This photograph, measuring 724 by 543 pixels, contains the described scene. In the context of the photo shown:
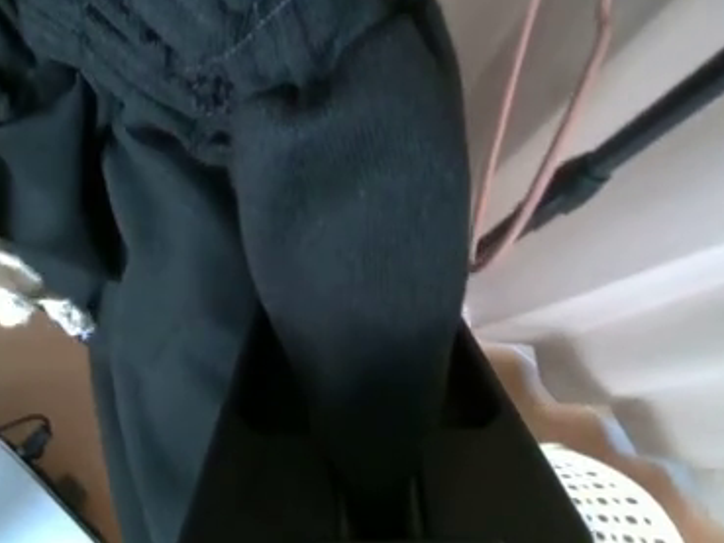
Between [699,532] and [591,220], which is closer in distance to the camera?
[591,220]

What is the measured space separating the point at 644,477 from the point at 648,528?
1.112 feet

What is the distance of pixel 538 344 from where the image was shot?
129.7 centimetres

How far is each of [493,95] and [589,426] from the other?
781 millimetres

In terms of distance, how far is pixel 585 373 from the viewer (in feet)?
3.998

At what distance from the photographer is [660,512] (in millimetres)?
1002

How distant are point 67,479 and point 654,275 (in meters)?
0.984

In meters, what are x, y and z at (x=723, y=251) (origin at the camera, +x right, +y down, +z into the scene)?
(0.411, -0.023, 0.769)

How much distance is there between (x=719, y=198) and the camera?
0.703 m

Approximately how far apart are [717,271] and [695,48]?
0.329m

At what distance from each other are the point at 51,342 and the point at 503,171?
84.1 centimetres

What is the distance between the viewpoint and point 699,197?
72.6cm

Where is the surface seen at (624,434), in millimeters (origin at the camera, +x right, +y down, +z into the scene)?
(529, 331, 1353)

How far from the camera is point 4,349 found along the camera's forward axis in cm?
109.8

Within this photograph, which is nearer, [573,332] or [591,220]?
[591,220]

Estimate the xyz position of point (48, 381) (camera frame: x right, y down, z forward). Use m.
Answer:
(-0.571, 0.201, 1.103)

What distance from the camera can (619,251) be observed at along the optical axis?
0.871 m

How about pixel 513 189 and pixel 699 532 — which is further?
pixel 699 532

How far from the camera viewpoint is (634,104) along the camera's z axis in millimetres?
682

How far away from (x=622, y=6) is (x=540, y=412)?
0.900 metres

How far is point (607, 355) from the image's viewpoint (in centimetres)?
113.2
